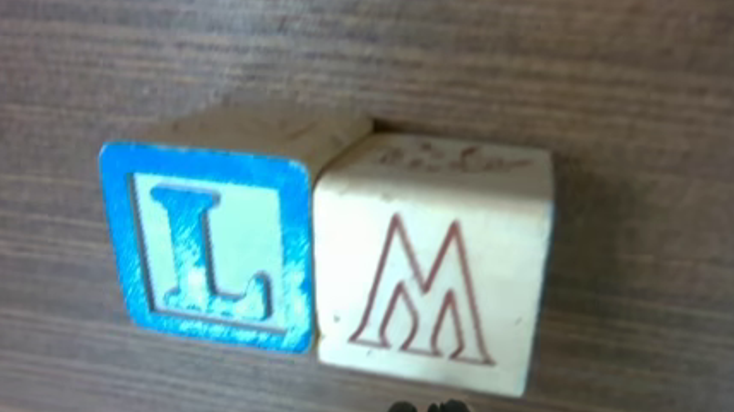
Is the spot at pixel (43, 387) in excess of 12 cm from the lens? True or false? true
hey which is further back, the spot at pixel (678, 96) or the spot at pixel (197, 380) That's the spot at pixel (197, 380).
What is the distance between the spot at pixel (367, 296) and the spot at pixel (197, 380), measured point to point? A rough figure will do. It's about 8 cm.
Give me the range from the camera to the spot at pixel (283, 125). A rough figure will do. Maybe 9 cm.
Distance of the spot at pixel (161, 294) from the lens? A rough figure will do. That's 9 cm.
At what distance from the camera does the spot at pixel (367, 296) appear? A rough figure will do. Roughly 7 cm from the viewpoint.
What distance is the spot at pixel (264, 154) from the camera at? A rough figure will do. The camera is 7 cm from the spot at pixel (264, 154).
Please determine how far apart the spot at pixel (161, 294) and the spot at pixel (283, 125) are. A rough figure will do. Just about 3 cm.
